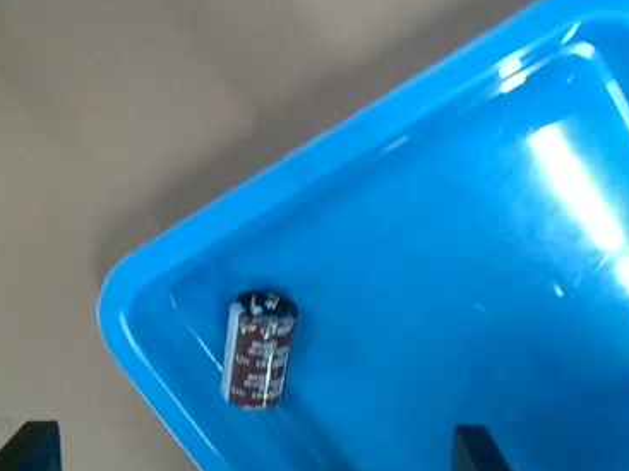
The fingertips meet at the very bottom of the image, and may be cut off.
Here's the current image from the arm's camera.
1. How far does the TCP still need to travel forward to reach the level of the dark brown cylindrical capacitor?
A) 12.0 cm B) 23.1 cm C) 6.3 cm D) 3.3 cm
A
2. What vertical jog, in the gripper's own frame, puts the fingertips in line with the tray @ x=542, y=249?
A) down 3.4 cm B) up 3.4 cm
B
3. Determine if the tray @ x=542, y=249 is positioned left of the end effector.
A) Yes B) No
B
4. How far ahead of the fingertips is the tray @ x=542, y=249, measured along the gripper's pointing direction?
A) 6.6 cm B) 3.5 cm C) 12.6 cm D) 24.0 cm
C
5. In the wrist camera's image, what's the vertical gap between the dark brown cylindrical capacitor and the gripper's pointing direction in centimetres?
up 0.7 cm
